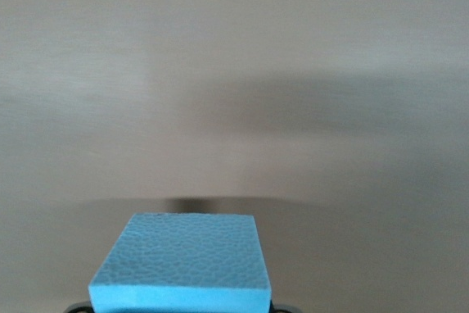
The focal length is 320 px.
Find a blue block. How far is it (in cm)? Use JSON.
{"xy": [177, 269], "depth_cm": 11.7}
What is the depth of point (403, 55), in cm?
17.2
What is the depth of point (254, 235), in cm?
13.8
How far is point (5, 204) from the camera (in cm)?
20.1
